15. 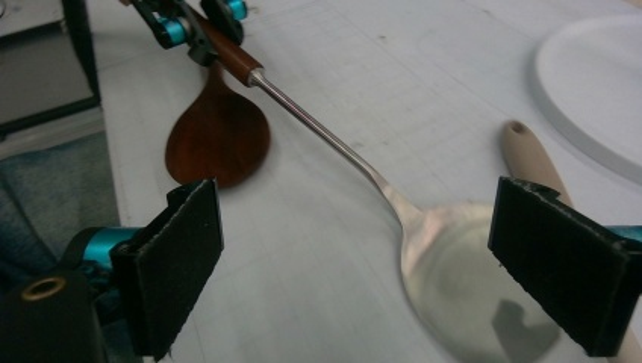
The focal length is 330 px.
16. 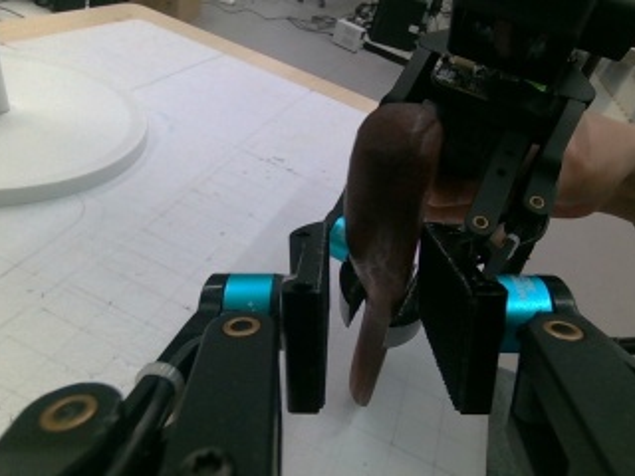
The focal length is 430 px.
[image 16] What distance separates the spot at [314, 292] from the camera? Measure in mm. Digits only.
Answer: 76
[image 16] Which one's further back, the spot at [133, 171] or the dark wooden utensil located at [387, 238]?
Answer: spot at [133, 171]
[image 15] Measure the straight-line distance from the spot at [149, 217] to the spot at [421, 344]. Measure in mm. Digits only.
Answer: 176
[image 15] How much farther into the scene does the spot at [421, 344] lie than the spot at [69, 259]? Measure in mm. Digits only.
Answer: 88
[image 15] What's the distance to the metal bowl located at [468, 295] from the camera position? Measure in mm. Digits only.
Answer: 169
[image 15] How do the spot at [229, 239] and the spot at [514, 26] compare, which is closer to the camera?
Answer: spot at [229, 239]
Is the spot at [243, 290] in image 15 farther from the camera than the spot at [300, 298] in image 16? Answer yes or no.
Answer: Yes
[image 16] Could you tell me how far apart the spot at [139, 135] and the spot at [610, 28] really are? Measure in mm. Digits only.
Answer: 315
